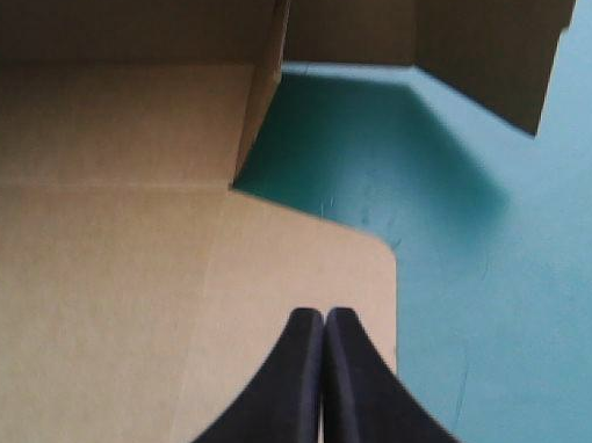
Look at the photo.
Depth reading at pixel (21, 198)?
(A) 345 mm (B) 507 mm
A

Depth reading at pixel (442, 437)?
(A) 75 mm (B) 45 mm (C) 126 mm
A

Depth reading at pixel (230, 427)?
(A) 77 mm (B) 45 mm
A

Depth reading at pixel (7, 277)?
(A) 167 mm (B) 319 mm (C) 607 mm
B

